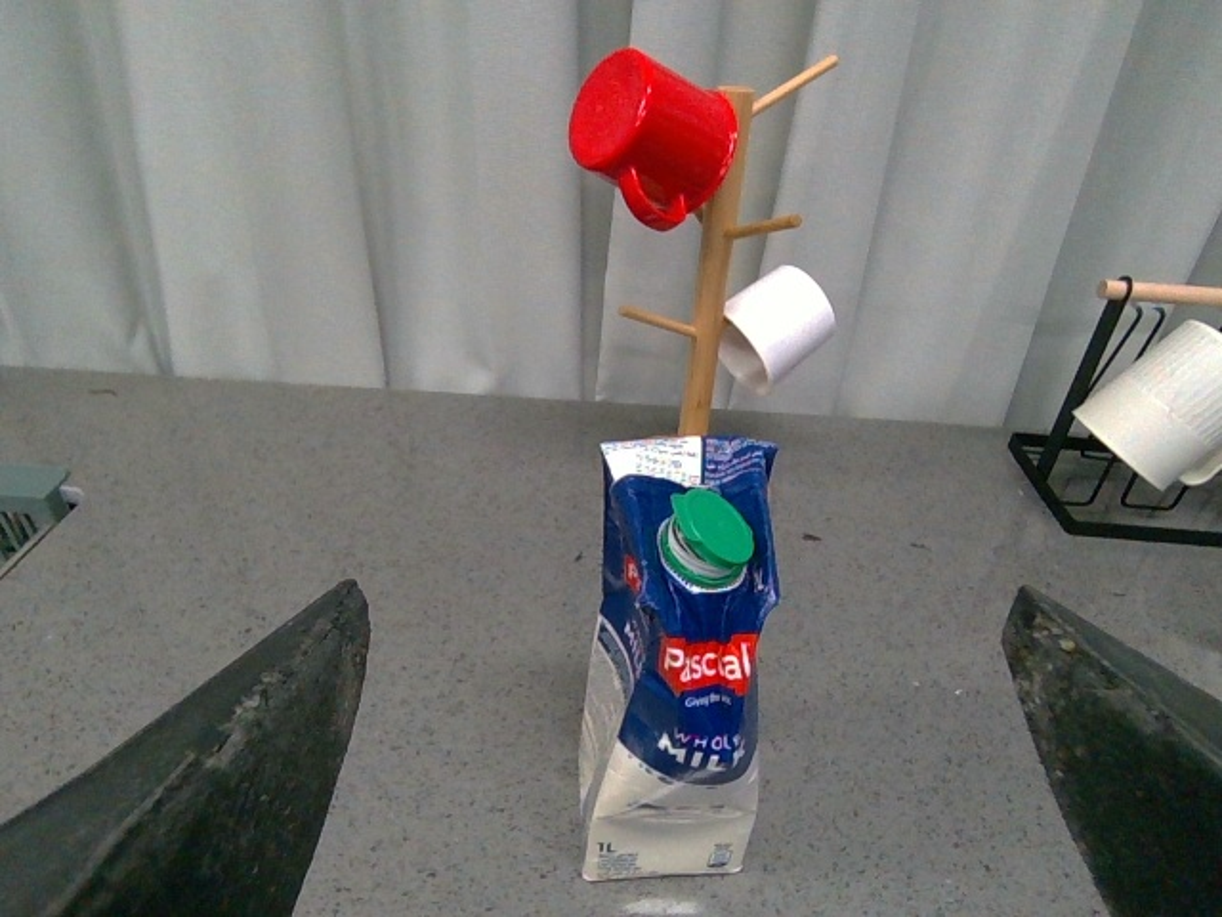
The estimated width of the red cup is 94 millimeters.
The red cup is at a depth of 404 millimeters.
